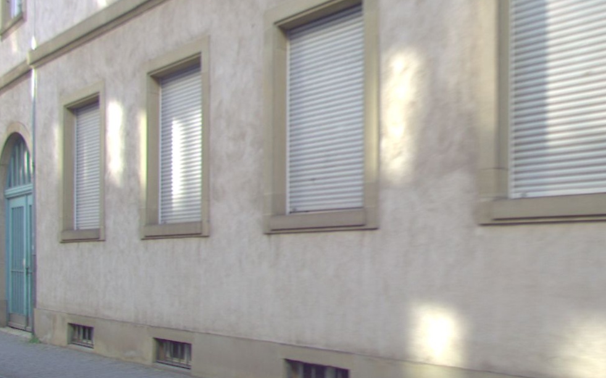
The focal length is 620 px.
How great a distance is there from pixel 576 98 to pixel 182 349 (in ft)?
20.8

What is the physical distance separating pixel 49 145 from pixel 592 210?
9736 mm

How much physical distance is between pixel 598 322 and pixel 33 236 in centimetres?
1167

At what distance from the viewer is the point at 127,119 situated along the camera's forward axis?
942 cm

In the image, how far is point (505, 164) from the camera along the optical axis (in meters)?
4.68

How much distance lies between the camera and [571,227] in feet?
13.8

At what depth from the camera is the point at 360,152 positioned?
6.08 metres

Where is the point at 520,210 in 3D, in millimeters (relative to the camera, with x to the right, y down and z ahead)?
(1645, 149, 4487)

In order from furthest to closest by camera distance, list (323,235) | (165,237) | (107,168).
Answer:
(107,168), (165,237), (323,235)

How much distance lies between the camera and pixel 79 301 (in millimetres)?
10330

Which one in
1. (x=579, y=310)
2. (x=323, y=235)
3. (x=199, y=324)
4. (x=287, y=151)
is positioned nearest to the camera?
(x=579, y=310)

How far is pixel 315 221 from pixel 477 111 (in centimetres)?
205

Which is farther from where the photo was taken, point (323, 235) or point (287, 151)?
point (287, 151)

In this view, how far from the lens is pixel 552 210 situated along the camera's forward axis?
14.1 feet

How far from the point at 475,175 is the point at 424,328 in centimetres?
133

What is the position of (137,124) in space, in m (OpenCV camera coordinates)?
(-2.26, -0.86, 9.17)

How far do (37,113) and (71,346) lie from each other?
4145 millimetres

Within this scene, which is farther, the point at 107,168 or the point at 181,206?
the point at 107,168

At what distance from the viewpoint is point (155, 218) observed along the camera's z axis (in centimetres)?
887

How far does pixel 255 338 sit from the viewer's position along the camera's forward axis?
683 cm

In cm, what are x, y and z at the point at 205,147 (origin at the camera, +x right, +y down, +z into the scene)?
(-114, -48, 779)

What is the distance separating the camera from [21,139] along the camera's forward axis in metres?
13.6

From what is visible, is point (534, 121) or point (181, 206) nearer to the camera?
point (534, 121)
